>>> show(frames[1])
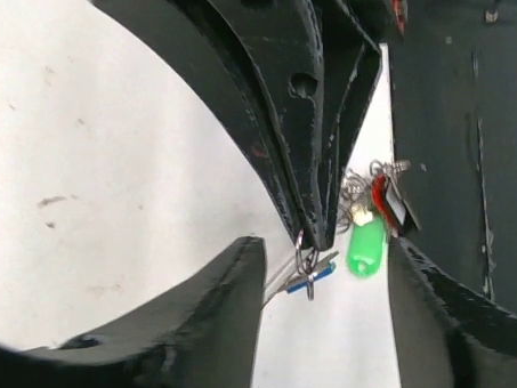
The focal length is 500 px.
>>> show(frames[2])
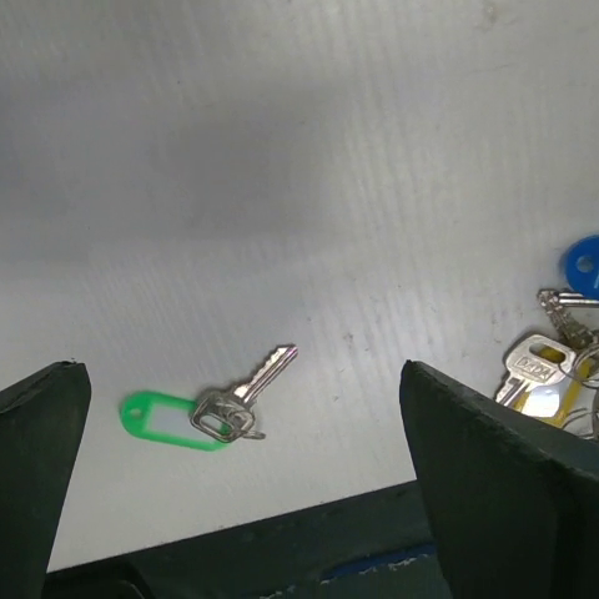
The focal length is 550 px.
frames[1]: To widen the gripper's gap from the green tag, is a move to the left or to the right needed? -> Left.
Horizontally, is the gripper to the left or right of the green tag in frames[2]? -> Right.
